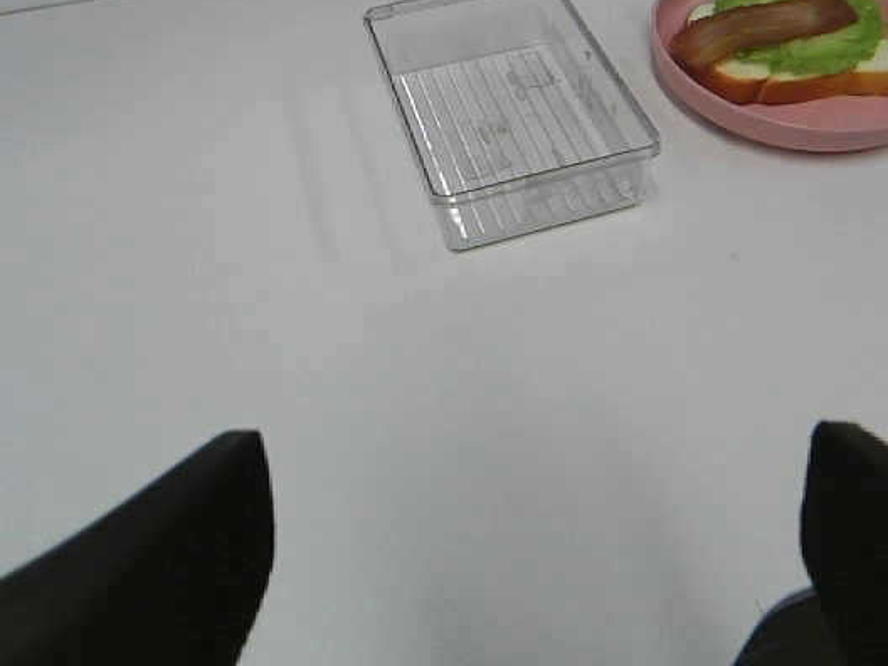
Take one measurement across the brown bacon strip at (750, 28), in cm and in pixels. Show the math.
Actual span ~ 12.6 cm
Endpoints: (669, 53), (845, 0)
Apparent span = sqrt((845 - 669)**2 + (53 - 0)**2) = 184 px
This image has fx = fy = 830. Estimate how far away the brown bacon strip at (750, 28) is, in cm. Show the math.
Depth = focal length * actual span / apparent span = 830 * 12.6 / 184 = 56.8 cm
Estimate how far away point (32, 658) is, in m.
0.066
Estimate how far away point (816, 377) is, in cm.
41.8
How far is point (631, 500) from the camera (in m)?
0.376
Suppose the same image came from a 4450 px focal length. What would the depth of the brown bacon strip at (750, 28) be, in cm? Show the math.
Depth = focal length * actual span / apparent span = 4450 * 12.6 / 184 = 304.7 cm
